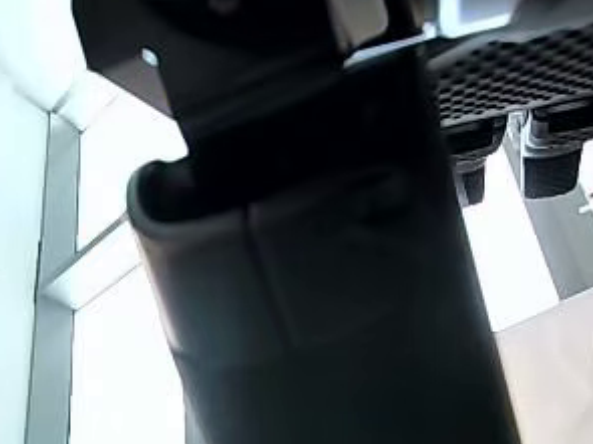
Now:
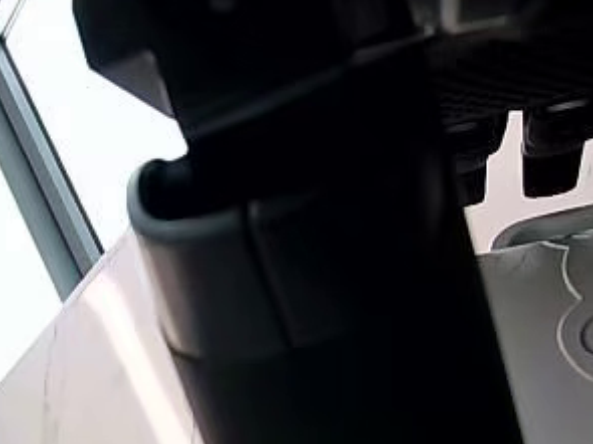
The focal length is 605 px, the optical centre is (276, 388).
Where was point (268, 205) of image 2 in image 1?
on the gripper
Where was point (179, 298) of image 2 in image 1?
on the gripper
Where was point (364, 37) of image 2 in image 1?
on the gripper
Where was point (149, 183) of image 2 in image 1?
on the gripper
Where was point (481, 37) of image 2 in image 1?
on the gripper
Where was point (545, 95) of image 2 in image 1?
on the gripper
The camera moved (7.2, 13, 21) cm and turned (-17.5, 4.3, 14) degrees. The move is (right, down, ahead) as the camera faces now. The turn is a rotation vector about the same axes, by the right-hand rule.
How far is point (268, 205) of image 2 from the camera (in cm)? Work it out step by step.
In image 1: it moves with the camera, so can't triangulate
Estimated depth ≈ 4.8 cm
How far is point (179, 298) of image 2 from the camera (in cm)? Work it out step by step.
In image 1: it moves with the camera, so can't triangulate
Estimated depth ≈ 5.1 cm
